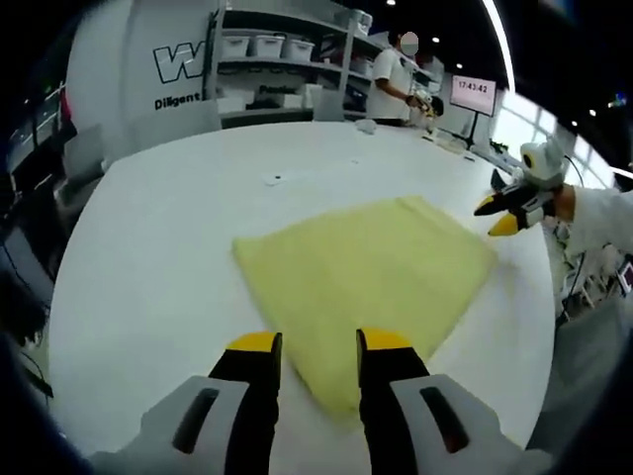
* **closer: the spot at (241, 91) or the lit screen at (474, 95):** the lit screen at (474, 95)
* **proximity winner the spot at (252, 192) vs the white shirt at (396, 83):** the spot at (252, 192)
* **the spot at (436, 152) or the spot at (301, 297) farther away:** the spot at (436, 152)
